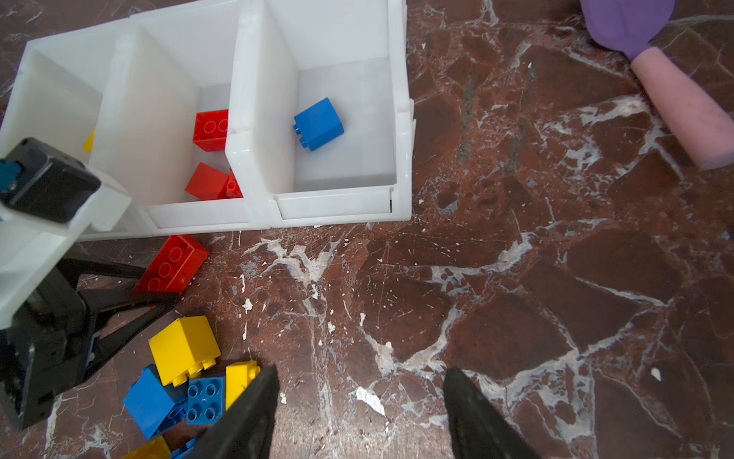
The horizontal direction the blue lego near column 317, row 125 must move in the image to reach the red lego near column 182, row 255 is left.
Which way the studs-up dark blue brick near column 205, row 388 moves to reach the blue lego near column 317, row 125, left or right in the image: right.
Sliding the blue lego near column 317, row 125 over to the red lego near column 182, row 255 would move it in the image in this vertical direction: down.
Vertical direction in the photo, the studs-up dark blue brick near column 205, row 388 to the red lego near column 182, row 255: up.
Given the location of the small yellow brick near column 243, row 371, the move that brings the studs-up dark blue brick near column 205, row 388 there in camera terms is 0.031 m right, 0.012 m up and 0.001 m forward.
